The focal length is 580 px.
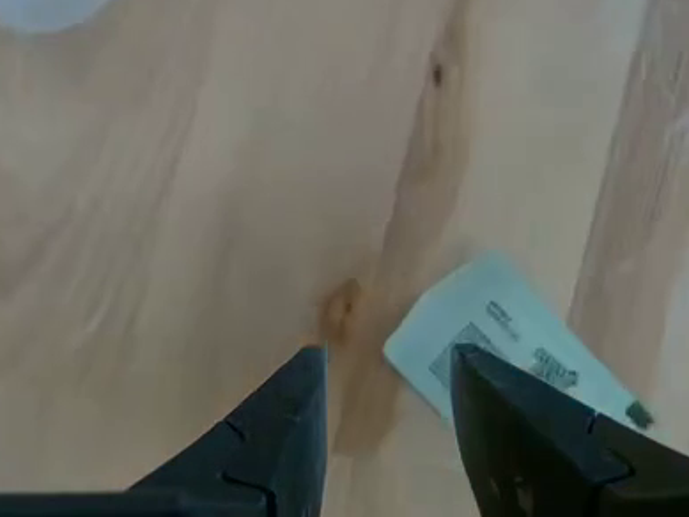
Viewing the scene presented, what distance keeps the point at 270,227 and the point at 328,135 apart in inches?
0.91

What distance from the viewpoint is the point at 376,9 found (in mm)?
122

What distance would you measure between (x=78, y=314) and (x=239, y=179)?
42 mm

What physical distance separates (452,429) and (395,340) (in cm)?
2.5

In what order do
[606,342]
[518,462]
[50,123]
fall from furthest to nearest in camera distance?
1. [606,342]
2. [50,123]
3. [518,462]

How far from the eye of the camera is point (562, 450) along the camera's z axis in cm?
6.6

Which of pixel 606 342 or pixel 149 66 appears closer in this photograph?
pixel 149 66

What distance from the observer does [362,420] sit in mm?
125

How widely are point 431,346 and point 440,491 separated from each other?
0.03 metres

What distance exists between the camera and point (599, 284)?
13.4cm

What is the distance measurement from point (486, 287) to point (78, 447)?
0.09m

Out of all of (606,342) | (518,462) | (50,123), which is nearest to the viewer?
(518,462)

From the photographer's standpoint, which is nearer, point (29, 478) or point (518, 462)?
point (518, 462)

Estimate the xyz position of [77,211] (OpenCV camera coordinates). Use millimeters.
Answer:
(-53, -9, 113)

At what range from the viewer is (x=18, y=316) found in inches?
4.40

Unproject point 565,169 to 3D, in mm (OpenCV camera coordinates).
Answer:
(50, -20, 132)

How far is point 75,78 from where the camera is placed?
112 mm

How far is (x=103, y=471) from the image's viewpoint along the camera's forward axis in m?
0.12

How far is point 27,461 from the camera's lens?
11.3 cm

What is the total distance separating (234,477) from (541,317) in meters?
0.09

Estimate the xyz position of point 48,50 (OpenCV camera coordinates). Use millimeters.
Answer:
(-58, -41, 111)

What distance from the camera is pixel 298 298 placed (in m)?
0.12
